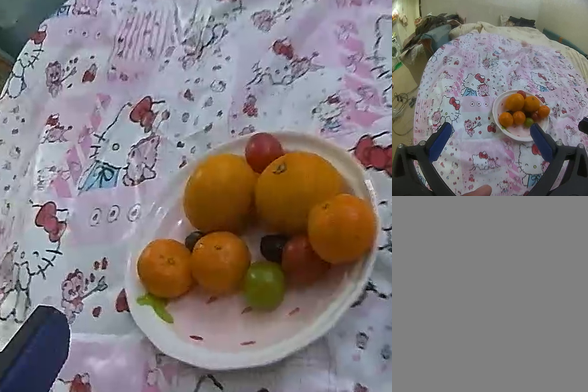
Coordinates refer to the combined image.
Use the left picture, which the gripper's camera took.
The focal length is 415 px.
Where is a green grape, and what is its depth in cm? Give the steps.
Pixel: (264, 286)
Edge pixels: (263, 261), (263, 311)
Size in the image = 311 − 261 = 50 px
True size ≈ 3.4 cm
Distance from the camera = focal length × true size ÷ size in the image = 415 × 3.4 ÷ 50 = 28.2 cm
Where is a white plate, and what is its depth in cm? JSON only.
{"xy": [187, 343], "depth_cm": 26.6}
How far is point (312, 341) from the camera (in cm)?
22.2
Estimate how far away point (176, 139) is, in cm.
40.6
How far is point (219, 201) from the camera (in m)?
0.30
